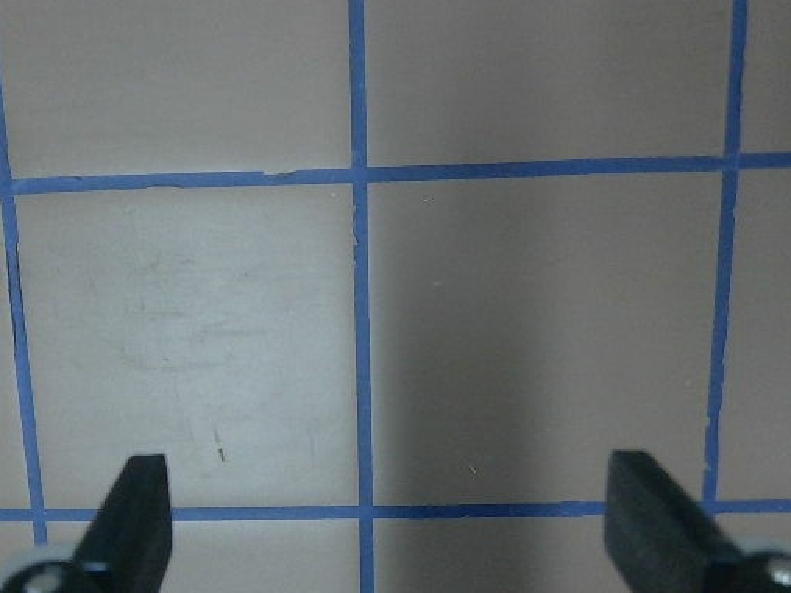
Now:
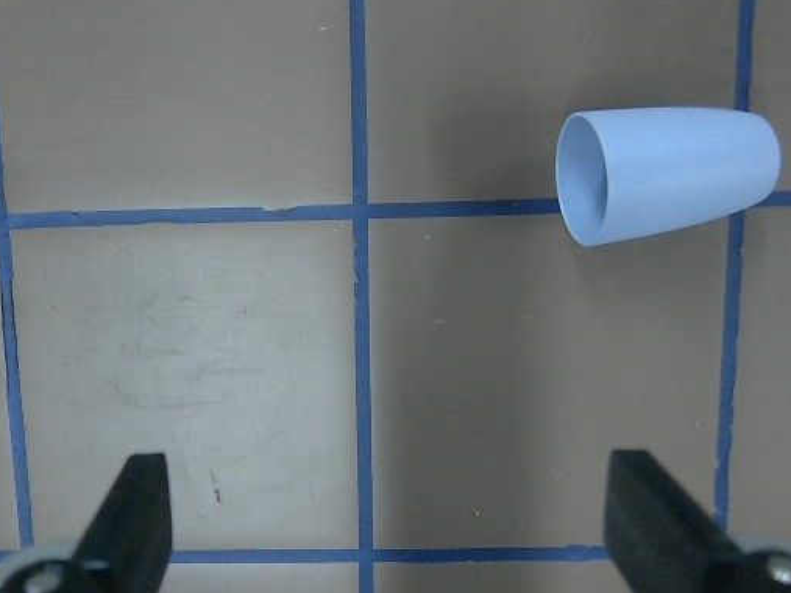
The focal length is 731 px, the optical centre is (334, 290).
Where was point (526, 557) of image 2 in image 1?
[521, 513]
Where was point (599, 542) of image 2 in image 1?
[595, 500]
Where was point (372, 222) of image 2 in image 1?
[370, 185]
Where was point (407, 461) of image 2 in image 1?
[406, 420]
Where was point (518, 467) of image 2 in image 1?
[514, 425]
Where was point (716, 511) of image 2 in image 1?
[706, 467]
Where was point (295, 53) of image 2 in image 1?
[295, 18]
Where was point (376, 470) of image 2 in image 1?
[376, 429]
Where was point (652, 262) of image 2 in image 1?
[647, 225]
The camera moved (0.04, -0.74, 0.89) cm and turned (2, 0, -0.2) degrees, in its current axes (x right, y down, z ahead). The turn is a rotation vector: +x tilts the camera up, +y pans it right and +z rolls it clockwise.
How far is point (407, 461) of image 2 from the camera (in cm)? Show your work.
In image 1: (406, 420)
Lens distortion: small
With the camera's turn undone = (406, 420) rotated by (-2, 0, 0.2) degrees = (406, 447)
Parallax in y = 447 - 461 = -14 px
Pixels from centre = 447 - 290 = 157 px
Depth = (focal length * move down - pixels from centre * move ahead) / parallax = (731 * (-0.74) - 157 * 0.89) / (-14) = (-540.94 - 139.73) / (-14) = -680.67 / (-14) = 48.6 cm
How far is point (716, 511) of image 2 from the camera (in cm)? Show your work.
In image 1: (706, 467)
Lens distortion: small
With the camera's turn undone = (706, 467) rotated by (-2, 0, 0.2) degrees = (709, 496)
Parallax in y = 496 - 511 = -15 px
Pixels from centre = 496 - 290 = 206 px
Depth = (focal length * move down - pixels from centre * move ahead) / parallax = (731 * (-0.74) - 206 * 0.89) / (-15) = (-540.94 - 183.34) / (-15) = -724.28 / (-15) = 48.3 cm
